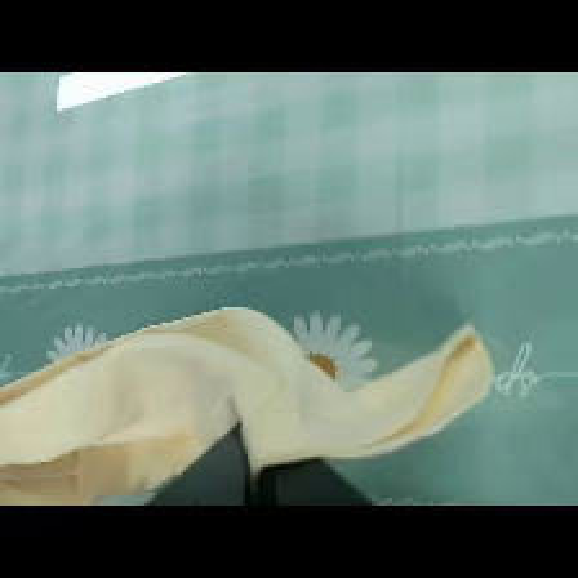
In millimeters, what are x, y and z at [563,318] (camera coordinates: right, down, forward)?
(247, -3, 469)

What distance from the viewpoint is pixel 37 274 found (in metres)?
0.768

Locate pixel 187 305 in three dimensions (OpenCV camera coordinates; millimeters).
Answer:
(-71, -18, 651)

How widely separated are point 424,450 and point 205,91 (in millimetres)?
455

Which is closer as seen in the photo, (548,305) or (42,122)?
(548,305)

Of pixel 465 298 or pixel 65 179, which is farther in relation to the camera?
pixel 65 179

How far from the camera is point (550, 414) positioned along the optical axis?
461mm

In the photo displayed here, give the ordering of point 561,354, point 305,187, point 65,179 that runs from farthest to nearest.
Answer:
point 65,179, point 305,187, point 561,354

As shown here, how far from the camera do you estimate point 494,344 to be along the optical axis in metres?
0.489

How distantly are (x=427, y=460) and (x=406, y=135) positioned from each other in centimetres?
29.9

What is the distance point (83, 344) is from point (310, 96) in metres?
0.384

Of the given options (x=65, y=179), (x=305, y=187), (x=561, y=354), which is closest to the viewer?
(x=561, y=354)

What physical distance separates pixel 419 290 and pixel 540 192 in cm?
12.5

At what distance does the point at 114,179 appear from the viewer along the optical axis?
2.371ft

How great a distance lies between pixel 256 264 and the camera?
24.23 inches

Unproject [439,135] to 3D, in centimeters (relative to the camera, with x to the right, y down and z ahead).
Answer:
(17.3, -17.2, 54.4)

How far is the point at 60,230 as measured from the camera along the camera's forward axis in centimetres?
75.7

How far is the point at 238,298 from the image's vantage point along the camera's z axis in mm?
620

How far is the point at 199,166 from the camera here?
0.665m

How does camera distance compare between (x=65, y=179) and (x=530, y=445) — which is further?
(x=65, y=179)

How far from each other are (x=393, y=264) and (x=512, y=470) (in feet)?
0.660

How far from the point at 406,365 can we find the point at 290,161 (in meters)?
0.244

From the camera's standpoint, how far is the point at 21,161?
2.646ft
